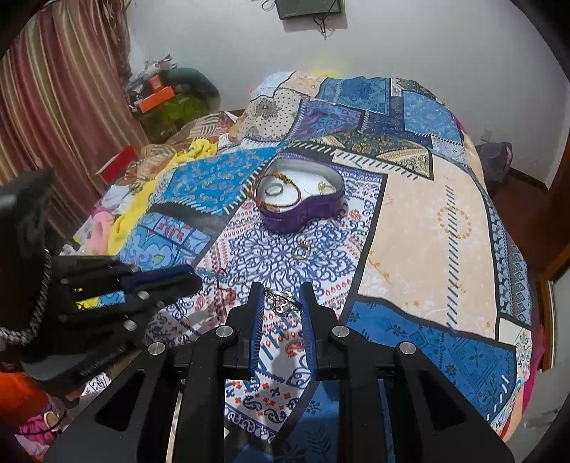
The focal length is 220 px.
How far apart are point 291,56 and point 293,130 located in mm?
1069

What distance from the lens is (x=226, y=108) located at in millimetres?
1644

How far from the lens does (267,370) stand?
0.14m

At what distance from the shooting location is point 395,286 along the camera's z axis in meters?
0.17

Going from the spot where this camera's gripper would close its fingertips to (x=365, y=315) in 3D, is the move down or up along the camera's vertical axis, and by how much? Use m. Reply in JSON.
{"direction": "down", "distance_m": 0.026}

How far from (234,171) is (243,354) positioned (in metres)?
0.33

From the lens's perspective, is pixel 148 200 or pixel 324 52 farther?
pixel 324 52

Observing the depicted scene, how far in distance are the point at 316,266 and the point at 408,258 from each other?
9.8cm

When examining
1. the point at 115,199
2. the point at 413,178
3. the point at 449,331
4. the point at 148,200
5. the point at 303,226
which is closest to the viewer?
the point at 449,331

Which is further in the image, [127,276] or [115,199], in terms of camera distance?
[115,199]

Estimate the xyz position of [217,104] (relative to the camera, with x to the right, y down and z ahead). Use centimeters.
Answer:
(-52.6, -114.9, 162.9)

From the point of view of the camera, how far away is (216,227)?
0.883 ft

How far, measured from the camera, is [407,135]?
496mm

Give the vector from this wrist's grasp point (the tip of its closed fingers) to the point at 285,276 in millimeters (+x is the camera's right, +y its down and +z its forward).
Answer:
(7, 1, 71)

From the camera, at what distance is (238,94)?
150.0cm

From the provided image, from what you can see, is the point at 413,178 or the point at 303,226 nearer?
the point at 303,226

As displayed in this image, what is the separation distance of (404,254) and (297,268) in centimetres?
11.2

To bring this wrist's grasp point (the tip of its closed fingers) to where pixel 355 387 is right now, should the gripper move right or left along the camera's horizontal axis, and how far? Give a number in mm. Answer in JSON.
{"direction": "right", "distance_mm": 21}

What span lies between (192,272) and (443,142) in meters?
0.68

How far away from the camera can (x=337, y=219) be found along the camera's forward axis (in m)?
0.25

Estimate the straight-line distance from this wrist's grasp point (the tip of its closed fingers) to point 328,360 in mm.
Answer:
65

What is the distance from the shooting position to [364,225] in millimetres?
233

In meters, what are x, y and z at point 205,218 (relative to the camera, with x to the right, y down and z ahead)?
(-0.093, -0.022, 0.276)

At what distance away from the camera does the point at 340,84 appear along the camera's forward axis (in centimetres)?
64.2

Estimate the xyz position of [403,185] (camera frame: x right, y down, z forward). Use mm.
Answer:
(173, -69, 263)

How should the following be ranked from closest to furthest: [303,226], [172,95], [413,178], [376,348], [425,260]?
1. [376,348]
2. [425,260]
3. [303,226]
4. [413,178]
5. [172,95]

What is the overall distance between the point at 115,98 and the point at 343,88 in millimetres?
1847
